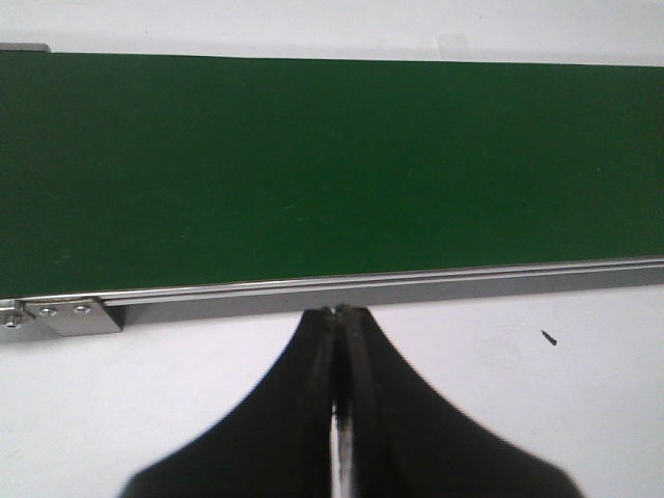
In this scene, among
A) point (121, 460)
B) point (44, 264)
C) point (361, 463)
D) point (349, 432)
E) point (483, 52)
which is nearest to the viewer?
point (361, 463)

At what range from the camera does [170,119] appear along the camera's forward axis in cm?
29.8

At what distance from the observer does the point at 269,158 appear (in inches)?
11.75

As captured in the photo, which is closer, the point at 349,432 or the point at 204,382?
the point at 349,432

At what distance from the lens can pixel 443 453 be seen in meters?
0.063

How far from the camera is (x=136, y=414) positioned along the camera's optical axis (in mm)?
295

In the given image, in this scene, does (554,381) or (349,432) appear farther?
(554,381)

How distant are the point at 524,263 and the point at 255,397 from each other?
0.828 feet

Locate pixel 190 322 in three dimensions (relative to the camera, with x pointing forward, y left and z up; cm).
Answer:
(32.1, 9.0, -6.0)

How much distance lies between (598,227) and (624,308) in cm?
9.9

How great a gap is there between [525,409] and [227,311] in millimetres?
204

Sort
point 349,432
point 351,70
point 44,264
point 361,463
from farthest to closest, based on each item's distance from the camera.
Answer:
point 351,70
point 44,264
point 349,432
point 361,463

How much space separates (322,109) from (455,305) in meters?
0.163

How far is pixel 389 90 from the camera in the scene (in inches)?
13.10

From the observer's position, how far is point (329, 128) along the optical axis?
0.314 meters

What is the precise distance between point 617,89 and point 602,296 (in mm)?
149

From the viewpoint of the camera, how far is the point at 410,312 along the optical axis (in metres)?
0.349

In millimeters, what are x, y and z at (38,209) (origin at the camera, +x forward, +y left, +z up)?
(264, 152, 9)

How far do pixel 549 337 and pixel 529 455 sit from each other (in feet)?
1.058

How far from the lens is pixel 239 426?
7.1 cm

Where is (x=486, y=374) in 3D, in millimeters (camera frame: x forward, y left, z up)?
(339, -102, -98)

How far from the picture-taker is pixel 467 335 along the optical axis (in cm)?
34.8

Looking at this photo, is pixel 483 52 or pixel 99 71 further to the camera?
pixel 483 52
